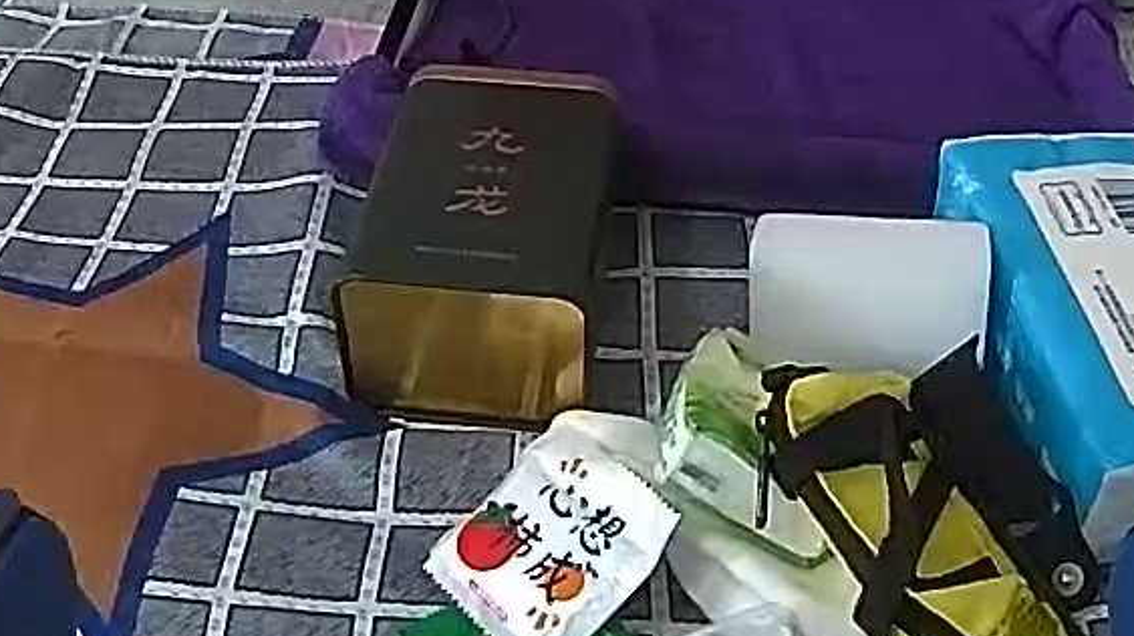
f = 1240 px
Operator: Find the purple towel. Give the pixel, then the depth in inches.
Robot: (760, 37), 23.3 inches
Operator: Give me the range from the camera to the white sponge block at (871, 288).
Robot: 15.6 inches.
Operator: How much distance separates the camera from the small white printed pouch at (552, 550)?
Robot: 13.1 inches.
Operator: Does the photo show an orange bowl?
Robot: No.
